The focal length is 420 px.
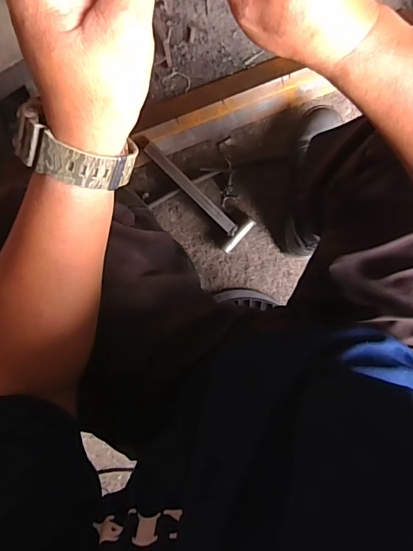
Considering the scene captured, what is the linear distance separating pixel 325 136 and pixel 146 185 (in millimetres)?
372

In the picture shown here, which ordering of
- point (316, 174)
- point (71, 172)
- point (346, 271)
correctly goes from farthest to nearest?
point (316, 174) > point (346, 271) > point (71, 172)

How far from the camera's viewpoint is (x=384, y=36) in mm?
264

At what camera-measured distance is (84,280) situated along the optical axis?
31.3 cm

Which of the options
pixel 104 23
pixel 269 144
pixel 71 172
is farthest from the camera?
pixel 269 144

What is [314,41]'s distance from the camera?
26.1 cm

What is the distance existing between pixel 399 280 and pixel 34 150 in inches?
13.98

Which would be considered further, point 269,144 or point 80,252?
point 269,144

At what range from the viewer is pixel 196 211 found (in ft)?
2.77

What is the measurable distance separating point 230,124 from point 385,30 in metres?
0.57

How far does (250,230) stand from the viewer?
852mm

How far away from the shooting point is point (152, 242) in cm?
47.0

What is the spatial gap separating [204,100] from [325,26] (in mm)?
559

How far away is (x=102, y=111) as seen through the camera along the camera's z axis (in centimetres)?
22.7

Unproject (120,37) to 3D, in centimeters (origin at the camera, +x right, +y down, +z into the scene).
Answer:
(-4.3, -11.8, 20.7)

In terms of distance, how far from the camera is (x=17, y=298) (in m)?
0.29

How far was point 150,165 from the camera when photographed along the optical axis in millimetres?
831

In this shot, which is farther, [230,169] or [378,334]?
[230,169]

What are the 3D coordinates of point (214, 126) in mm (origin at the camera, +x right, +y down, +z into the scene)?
(15, -290, 812)

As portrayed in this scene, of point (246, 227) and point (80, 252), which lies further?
point (246, 227)

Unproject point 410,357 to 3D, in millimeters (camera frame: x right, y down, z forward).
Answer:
(205, 83, 419)

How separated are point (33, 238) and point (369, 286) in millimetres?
335

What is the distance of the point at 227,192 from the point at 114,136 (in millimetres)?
603
